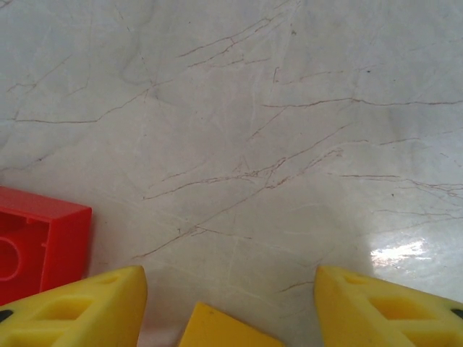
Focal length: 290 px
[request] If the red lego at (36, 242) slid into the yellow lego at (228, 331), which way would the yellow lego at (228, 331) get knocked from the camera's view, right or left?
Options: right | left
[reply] right
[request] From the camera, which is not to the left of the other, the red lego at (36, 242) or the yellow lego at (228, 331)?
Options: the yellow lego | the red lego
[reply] the yellow lego
